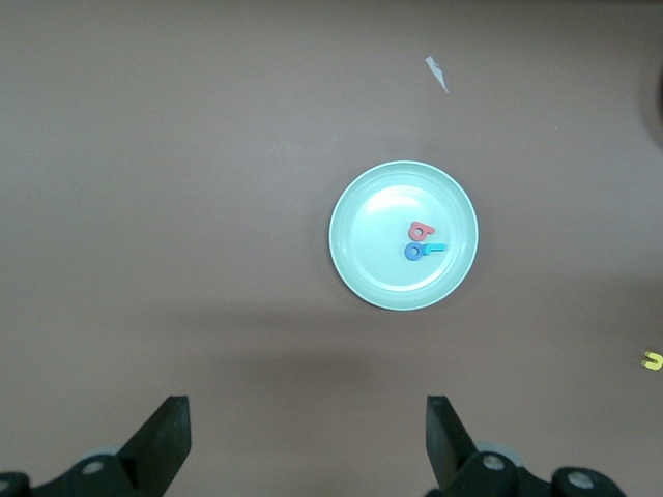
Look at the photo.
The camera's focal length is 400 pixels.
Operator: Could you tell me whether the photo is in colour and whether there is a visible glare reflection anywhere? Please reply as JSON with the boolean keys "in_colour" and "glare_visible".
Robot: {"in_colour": true, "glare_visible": true}
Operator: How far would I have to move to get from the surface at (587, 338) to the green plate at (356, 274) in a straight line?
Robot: 35.4cm
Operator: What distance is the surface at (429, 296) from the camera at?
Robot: 54.6cm
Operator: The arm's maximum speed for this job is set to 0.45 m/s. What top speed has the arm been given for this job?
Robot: The arm's maximum speed is set to 0.45 m/s.
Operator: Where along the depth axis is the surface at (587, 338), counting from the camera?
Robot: 58.1cm
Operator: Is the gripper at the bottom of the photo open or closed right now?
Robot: The gripper is open, with a wide gap between its two fingers.
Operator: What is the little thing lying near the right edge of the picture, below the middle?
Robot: A small yellow U-shaped piece
